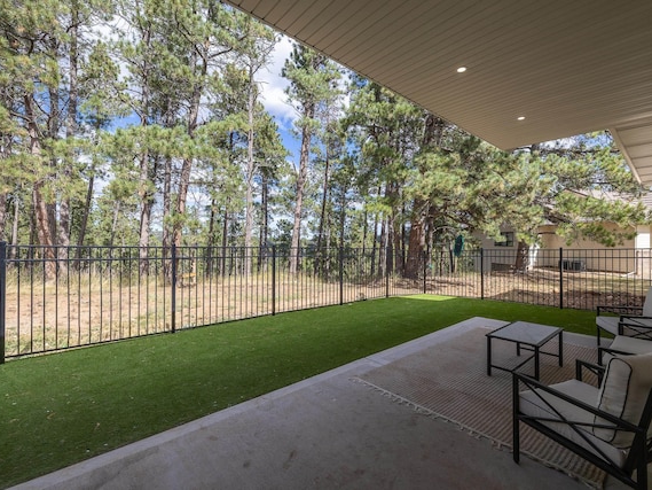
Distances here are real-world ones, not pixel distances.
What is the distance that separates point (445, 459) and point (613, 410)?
98 cm

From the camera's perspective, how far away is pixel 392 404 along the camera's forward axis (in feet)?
9.02

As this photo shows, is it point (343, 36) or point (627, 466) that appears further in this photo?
point (343, 36)

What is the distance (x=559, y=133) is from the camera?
6.01m

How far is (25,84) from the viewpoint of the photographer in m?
8.79

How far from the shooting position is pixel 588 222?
31.6ft

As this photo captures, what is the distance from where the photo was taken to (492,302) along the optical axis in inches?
305

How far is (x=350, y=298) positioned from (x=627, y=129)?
260 inches

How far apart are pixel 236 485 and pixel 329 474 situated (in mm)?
525

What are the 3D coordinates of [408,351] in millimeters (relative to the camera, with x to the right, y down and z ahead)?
(1078, 1382, 4128)

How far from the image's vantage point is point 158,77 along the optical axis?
43.5ft

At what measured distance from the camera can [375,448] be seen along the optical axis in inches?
84.2

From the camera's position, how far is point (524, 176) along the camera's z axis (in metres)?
8.75

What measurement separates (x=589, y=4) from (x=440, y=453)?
3.89 metres

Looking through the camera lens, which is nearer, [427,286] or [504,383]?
[504,383]

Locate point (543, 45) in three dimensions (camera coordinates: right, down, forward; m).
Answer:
(2.35, -2.14, 3.37)

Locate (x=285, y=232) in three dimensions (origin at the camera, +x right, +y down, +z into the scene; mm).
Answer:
(-3503, -1116, 28819)

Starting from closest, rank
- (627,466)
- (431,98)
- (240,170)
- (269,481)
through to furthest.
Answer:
(627,466)
(269,481)
(431,98)
(240,170)

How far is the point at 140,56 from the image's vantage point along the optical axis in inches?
470

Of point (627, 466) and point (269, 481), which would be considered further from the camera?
point (269, 481)

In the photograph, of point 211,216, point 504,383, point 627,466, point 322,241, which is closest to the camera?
point 627,466

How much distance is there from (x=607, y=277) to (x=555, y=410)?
1526cm

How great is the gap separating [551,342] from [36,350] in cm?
717
